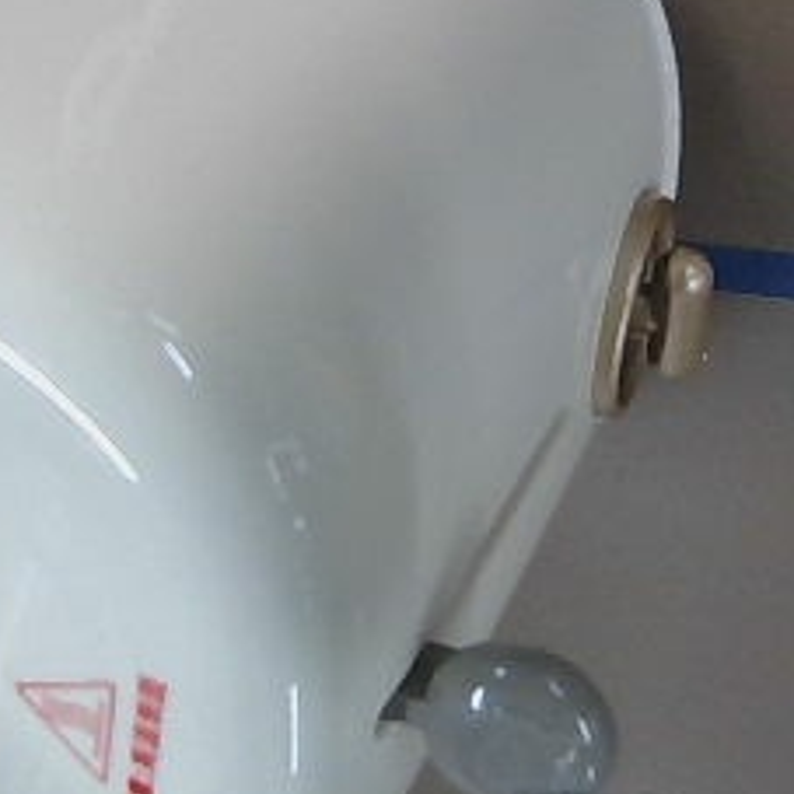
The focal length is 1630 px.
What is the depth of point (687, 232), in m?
0.32
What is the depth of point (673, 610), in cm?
36.8
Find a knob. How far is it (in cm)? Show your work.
Pixel: (515, 715)
Endpoints: (403, 725), (613, 725)
Size in the image = 613 - 403 = 210 px
True size ≈ 2.6 cm
Depth = focal length * true size / size in the image = 1630 * 2.6 / 210 = 20.2 cm
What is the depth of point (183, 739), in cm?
18.3
